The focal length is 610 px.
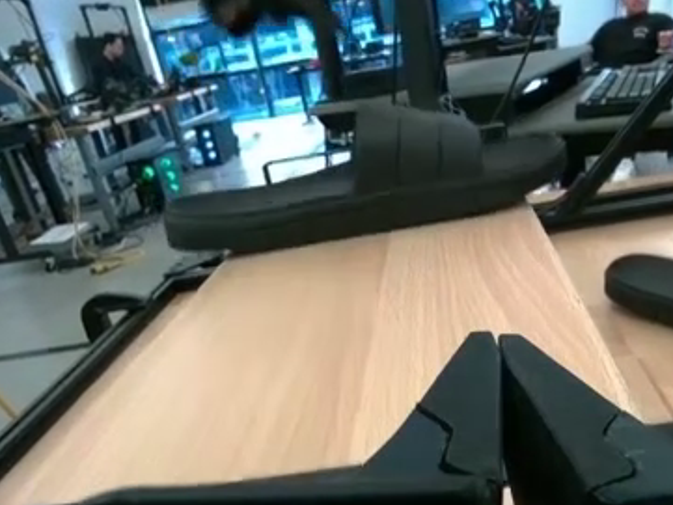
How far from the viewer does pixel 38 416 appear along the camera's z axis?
21.98 inches

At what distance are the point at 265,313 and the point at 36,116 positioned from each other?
4310 mm

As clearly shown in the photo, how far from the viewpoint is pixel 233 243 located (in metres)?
0.404

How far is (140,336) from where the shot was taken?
0.697 meters

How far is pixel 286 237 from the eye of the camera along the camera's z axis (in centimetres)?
39.7

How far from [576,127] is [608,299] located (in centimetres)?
50.4

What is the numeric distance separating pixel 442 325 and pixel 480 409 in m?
0.186

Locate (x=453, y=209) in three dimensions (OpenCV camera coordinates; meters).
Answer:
(0.075, -0.027, 0.381)

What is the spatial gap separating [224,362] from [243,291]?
0.257 ft

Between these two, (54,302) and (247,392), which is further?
(54,302)

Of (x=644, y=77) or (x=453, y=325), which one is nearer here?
(x=453, y=325)

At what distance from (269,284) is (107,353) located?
0.372 meters

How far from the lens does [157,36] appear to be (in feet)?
17.084

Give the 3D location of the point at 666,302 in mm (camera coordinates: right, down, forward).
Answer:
(266, 41, 452)

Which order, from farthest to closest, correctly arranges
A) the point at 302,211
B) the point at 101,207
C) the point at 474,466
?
the point at 101,207 → the point at 302,211 → the point at 474,466

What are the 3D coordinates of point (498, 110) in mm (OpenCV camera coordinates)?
(290, -254, 1049)

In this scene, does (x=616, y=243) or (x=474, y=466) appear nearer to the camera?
(x=474, y=466)

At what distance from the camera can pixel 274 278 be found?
356mm

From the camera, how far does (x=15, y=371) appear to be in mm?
2883

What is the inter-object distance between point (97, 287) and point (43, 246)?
0.726 m

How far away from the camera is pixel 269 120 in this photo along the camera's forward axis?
5040 mm

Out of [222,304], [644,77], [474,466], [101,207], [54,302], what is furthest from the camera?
[101,207]

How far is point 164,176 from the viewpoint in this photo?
4.986 metres
